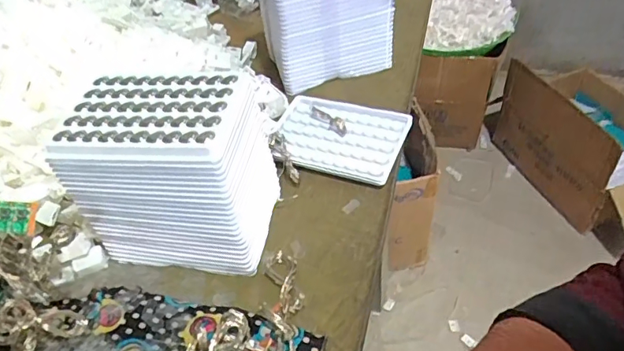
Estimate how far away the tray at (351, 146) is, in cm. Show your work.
Edge pixels: (277, 121), (399, 152)
True size ≈ 12.7 cm
Size in pixels = sqrt((399 - 277)^2 + (152 - 121)^2) = 126 px
Focal length ≈ 490 px
Distance = focal length * true size / size in pixels = 490 * 12.7 / 126 = 49.4 cm
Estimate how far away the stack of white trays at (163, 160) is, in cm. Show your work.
Edge pixels: (50, 166), (276, 168)
True size ≈ 17.9 cm
Size in pixels = sqrt((276 - 50)^2 + (168 - 166)^2) = 226 px
Distance = focal length * true size / size in pixels = 490 * 17.9 / 226 = 38.8 cm
